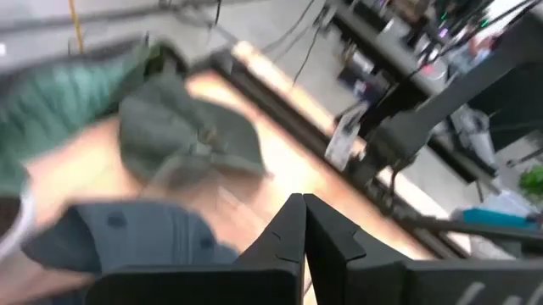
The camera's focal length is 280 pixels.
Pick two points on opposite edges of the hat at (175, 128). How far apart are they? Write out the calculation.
Real span ≈ 20.1 cm
Edges: (119, 135), (248, 120)
Apparent span = √((248 - 119)² + (135 - 120)²) = 130 px
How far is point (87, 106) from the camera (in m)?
0.159
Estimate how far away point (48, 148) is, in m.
0.156
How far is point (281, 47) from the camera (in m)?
2.882
